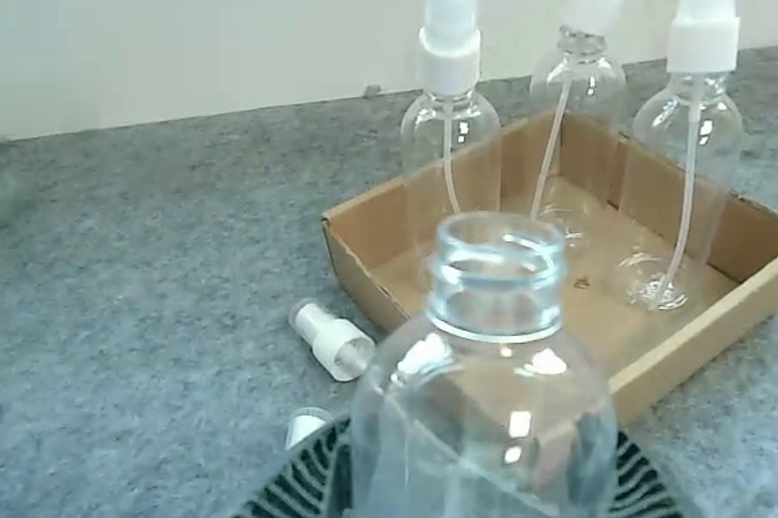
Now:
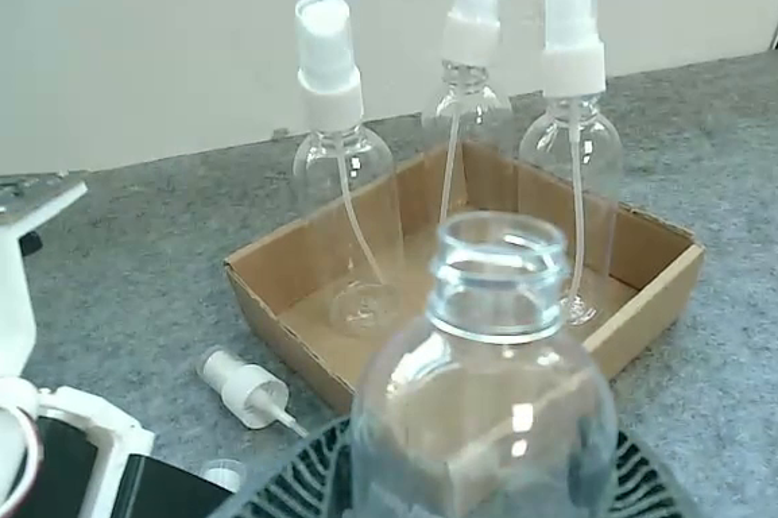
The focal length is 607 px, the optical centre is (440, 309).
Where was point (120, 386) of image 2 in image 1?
[215, 327]
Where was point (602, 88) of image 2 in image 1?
[731, 66]
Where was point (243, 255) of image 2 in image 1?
[341, 211]
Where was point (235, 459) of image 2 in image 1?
[322, 408]
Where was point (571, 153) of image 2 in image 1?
[688, 132]
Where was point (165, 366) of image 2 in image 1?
[257, 312]
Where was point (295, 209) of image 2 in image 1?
[387, 169]
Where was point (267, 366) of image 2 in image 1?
[355, 321]
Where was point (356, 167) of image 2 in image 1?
[464, 133]
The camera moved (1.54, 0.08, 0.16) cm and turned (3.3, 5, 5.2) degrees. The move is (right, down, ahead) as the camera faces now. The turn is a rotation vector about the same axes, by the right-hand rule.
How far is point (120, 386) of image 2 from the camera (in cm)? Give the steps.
In image 1: (215, 327)
Lens distortion: small
Corrected for the turn = (215, 327) rotated by (-3.3, -5, -5.2) degrees = (156, 387)
Disparity in x = 156 - 120 = 36 px
Pixels from centre = 156 - 440 = -284 px
Depth = (focal length × move right - pixels from centre × move ahead) / disparity = (607 × 1.54 - (-284) × 0.16) / 36 = (934.78 - (-45.44)) / 36 = 980.22 / 36 = 27.2 cm
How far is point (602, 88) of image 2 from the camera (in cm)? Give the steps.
In image 1: (731, 66)
Lens distortion: small
Corrected for the turn = (731, 66) rotated by (-3.3, -5, -5.2) degrees = (643, 92)
Disparity in x = 643 - 602 = 41 px
Pixels from centre = 643 - 440 = 203 px
Depth = (focal length × move right - pixels from centre × move ahead) / disparity = (607 × 1.54 - 203 × 0.16) / 41 = (934.78 - 32.48) / 41 = 902.3 / 41 = 22.0 cm
